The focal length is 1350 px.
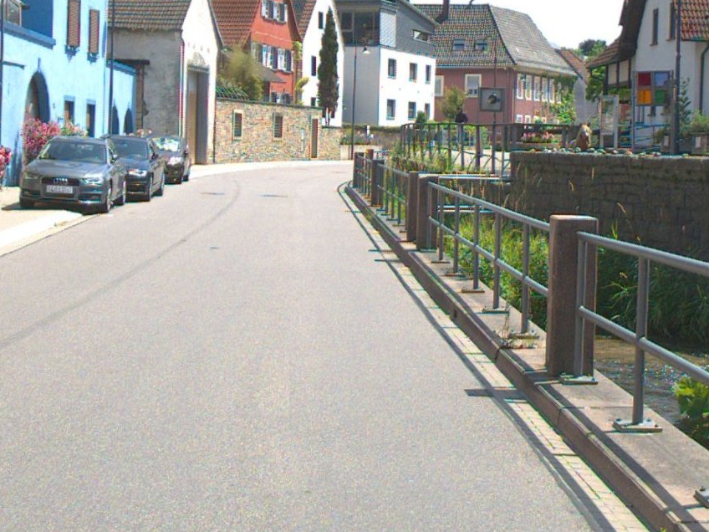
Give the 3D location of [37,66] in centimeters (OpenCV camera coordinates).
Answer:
(-901, -540, 3807)

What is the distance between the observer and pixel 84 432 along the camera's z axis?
7742 millimetres

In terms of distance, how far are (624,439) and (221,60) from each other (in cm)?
6367

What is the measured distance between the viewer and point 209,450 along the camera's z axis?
753 centimetres

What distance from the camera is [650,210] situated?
59.3 feet

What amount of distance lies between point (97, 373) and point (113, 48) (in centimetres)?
4850

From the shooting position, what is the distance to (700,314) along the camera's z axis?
675 inches

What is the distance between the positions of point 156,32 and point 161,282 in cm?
4186

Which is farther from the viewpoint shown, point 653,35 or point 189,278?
point 653,35

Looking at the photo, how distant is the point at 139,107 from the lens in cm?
5675

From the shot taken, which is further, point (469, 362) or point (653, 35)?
point (653, 35)

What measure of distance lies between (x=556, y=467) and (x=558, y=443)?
2.55 ft

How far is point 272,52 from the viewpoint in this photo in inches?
3018

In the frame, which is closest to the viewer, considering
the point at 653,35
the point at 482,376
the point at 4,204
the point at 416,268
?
the point at 482,376

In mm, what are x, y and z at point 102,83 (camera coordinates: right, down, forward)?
(-9107, -6272, 48407)

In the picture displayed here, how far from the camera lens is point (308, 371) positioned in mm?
10209

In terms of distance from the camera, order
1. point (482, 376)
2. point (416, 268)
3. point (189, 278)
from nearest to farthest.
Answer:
point (482, 376) < point (189, 278) < point (416, 268)

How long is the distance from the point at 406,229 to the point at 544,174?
15.0 feet

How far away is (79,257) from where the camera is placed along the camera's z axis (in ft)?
60.6

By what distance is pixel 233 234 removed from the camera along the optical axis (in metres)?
23.6

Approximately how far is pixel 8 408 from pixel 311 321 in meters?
5.15

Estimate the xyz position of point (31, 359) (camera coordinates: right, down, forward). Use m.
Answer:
(-2.43, 0.66, 10.22)

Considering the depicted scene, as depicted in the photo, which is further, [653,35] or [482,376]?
[653,35]
